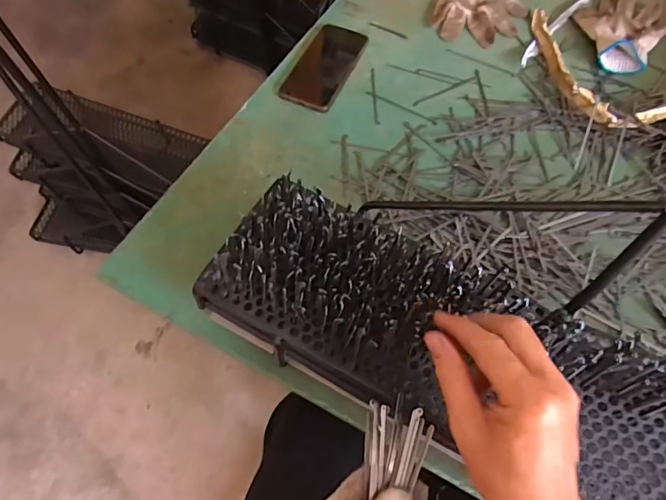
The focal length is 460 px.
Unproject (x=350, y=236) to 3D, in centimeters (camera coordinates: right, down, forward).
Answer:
(1.5, -1.2, 39.5)

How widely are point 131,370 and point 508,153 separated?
948 mm

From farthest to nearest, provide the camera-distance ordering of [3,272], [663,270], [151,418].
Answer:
[3,272]
[151,418]
[663,270]

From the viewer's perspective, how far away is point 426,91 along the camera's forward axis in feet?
2.178

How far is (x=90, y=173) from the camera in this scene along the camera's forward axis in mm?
850

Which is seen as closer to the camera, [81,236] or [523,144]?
[523,144]

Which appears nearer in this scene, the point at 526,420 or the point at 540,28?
the point at 526,420

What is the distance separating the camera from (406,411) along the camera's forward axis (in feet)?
1.147

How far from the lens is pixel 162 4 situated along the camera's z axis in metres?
1.650

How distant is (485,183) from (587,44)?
0.323 meters

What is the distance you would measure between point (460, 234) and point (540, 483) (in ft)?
1.050

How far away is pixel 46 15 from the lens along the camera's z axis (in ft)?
5.217

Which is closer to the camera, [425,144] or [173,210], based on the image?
[173,210]

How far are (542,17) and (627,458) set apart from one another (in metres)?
0.653

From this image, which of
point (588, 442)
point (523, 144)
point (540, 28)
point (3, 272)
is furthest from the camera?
point (3, 272)

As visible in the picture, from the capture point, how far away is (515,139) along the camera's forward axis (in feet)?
2.031

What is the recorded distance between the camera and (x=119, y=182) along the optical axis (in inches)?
35.22

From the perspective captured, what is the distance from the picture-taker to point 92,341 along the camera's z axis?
110.7 cm

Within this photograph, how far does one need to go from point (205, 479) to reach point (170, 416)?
0.511ft

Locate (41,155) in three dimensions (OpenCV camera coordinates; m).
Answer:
(-0.652, -0.211, 1.028)

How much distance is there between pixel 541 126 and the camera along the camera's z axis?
629 millimetres

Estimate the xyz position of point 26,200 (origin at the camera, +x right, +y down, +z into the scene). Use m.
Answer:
(-0.886, -0.143, 1.332)

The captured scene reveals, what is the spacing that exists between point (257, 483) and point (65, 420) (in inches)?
28.86
